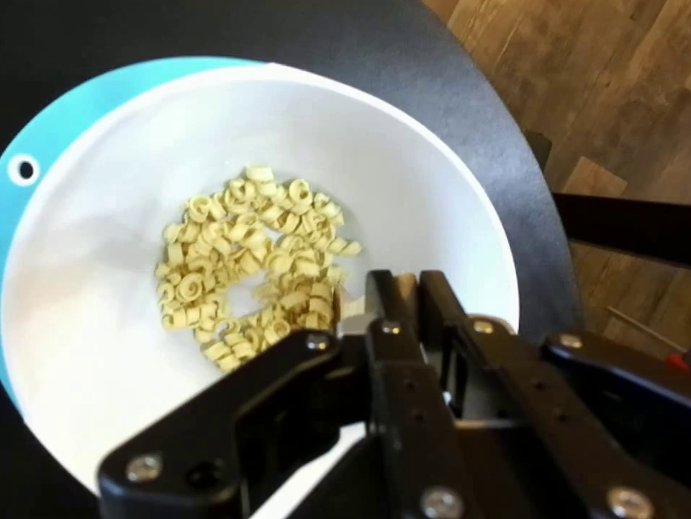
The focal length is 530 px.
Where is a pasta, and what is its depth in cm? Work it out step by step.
Pixel: (240, 253)
Edge pixels: (159, 314), (343, 219)
Span in the image = sqrt((343 - 159)^2 + (314 - 219)^2) = 207 px
True span: about 16.2 cm
Distance from the camera = focal length * true span / span in the image = 530 * 16.2 / 207 = 41.5 cm
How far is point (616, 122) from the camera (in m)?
1.29
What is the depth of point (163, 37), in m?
0.41
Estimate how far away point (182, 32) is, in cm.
41.1
